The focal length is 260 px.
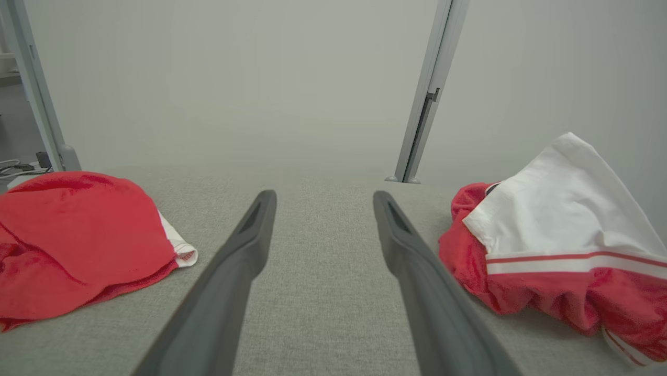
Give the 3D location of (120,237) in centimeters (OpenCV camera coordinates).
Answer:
(-21.0, 4.9, 24.8)

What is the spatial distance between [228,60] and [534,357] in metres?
0.740

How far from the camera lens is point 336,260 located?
263mm

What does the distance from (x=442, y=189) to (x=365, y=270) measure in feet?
0.852

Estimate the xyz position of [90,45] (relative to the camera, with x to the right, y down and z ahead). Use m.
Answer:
(-0.597, -0.350, 0.588)

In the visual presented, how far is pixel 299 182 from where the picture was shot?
413mm

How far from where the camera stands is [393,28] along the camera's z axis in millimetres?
585

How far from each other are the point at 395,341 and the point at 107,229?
11.58 inches

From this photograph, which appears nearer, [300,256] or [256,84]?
[300,256]

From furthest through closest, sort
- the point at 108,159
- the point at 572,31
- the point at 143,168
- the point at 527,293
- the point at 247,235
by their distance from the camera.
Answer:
the point at 108,159, the point at 572,31, the point at 143,168, the point at 527,293, the point at 247,235

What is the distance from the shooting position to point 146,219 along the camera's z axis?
0.277 metres

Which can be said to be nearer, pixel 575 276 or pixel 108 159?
pixel 575 276

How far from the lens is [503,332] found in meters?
0.214

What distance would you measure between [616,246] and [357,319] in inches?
8.63

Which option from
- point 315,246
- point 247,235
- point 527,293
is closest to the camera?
point 247,235

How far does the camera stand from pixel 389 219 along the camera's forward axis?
88 mm

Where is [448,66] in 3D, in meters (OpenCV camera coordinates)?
(0.285, -0.300, 0.624)

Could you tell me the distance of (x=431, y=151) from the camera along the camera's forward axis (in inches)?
29.00

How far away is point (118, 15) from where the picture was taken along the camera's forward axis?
560 millimetres

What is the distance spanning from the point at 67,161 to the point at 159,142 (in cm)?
30.9

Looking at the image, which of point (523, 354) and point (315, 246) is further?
point (315, 246)

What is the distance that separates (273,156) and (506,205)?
0.611 m

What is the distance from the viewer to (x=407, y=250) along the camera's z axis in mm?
76
